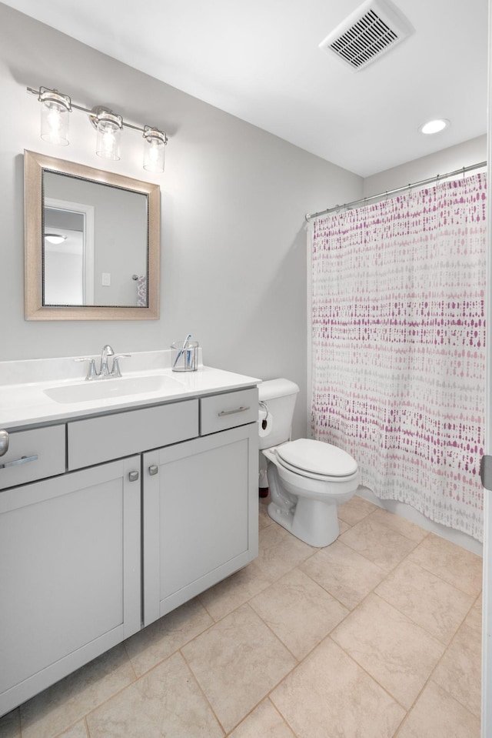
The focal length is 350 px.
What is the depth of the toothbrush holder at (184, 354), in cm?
178.1
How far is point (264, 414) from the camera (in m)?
1.98
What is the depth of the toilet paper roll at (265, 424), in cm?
199.4
